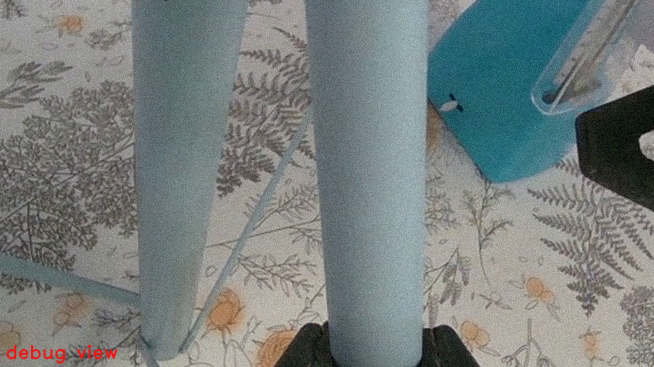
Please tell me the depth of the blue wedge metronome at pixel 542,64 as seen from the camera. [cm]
33.0

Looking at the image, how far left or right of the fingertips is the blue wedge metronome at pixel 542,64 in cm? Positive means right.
9.7

